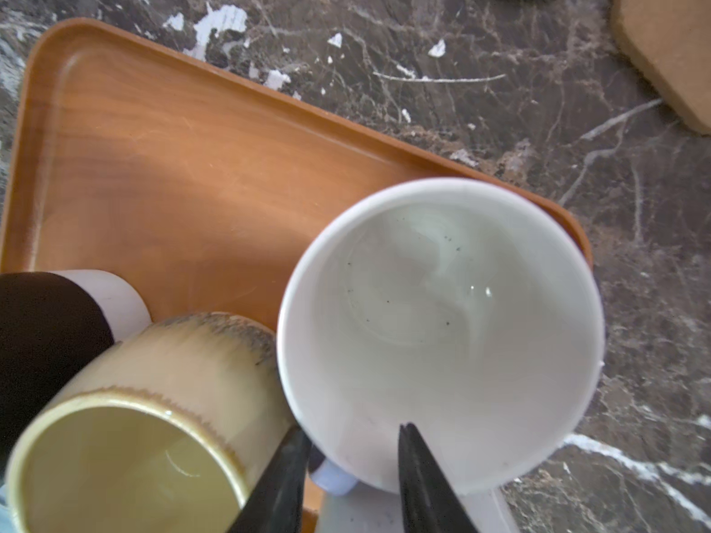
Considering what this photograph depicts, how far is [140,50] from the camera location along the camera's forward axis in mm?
157

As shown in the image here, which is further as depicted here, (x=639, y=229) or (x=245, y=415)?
(x=639, y=229)

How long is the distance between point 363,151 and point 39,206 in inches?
7.62

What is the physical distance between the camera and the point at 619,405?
17.5 centimetres

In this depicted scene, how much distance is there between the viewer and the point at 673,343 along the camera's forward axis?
168 mm

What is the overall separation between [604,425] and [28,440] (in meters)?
0.262

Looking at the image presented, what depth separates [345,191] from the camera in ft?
0.542

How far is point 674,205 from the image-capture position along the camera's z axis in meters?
0.159

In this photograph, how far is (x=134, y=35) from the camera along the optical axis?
0.492 feet

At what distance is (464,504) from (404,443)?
46 millimetres

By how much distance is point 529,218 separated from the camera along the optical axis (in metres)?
0.078

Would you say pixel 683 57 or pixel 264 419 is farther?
pixel 683 57

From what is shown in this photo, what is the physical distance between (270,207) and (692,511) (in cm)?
29.5

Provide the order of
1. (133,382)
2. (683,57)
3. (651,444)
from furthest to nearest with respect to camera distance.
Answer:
(651,444), (683,57), (133,382)

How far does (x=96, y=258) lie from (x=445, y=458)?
0.211 m

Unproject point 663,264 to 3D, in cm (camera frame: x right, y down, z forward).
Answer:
(16.2, -0.1, 16.3)

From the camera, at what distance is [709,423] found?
0.173m

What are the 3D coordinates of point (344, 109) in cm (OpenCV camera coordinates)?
(-0.6, -7.8, 16.3)

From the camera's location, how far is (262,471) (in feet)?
0.327

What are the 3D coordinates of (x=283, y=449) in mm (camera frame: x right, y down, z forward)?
(-19, 46, 81)

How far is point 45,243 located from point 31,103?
7.3 cm

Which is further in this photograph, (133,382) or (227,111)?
(227,111)

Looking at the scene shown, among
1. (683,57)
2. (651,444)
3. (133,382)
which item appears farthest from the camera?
(651,444)
